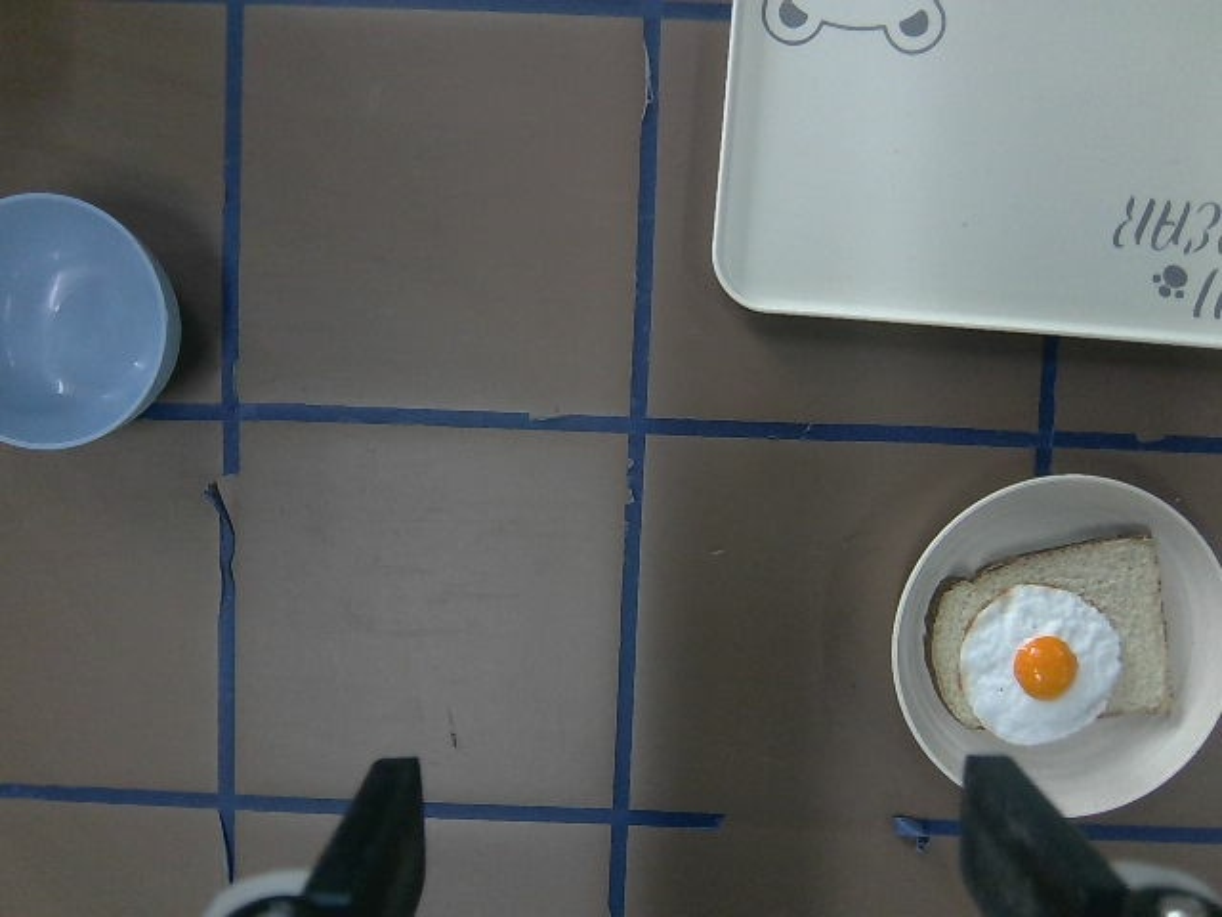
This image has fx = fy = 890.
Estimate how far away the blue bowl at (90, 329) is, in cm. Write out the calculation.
True size ~ 12.6 cm
Edge pixels: (90, 205), (90, 440)
Size in the image = 440 - 205 = 235 px
Distance from the camera = focal length * true size / size in the image = 890 * 12.6 / 235 = 47.7 cm
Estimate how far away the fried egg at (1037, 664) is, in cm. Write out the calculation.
True size ~ 8.9 cm
Edge pixels: (961, 664), (1119, 664)
Size in the image = 1119 - 961 = 158 px
Distance from the camera = focal length * true size / size in the image = 890 * 8.9 / 158 = 50.1 cm
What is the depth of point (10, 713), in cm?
53.4
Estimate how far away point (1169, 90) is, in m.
0.508
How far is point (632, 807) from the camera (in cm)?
53.8
